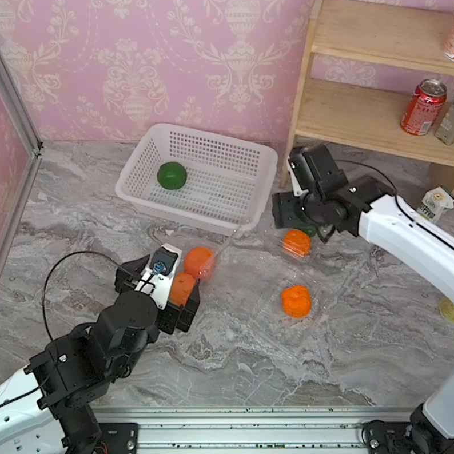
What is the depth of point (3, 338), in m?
0.885
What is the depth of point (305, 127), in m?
0.968
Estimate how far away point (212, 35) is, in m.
0.993
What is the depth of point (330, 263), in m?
0.988
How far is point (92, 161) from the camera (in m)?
1.190
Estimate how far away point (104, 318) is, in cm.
52.2
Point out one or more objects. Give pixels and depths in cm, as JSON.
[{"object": "wooden two-tier shelf", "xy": [411, 42], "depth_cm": 80.2}, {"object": "red soda can", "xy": [421, 110], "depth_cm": 88.5}, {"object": "glass jar black lid", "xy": [453, 130], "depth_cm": 89.8}]
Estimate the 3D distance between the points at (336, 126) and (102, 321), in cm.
68.2
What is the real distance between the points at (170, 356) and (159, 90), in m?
0.655
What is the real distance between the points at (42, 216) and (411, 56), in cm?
90.6
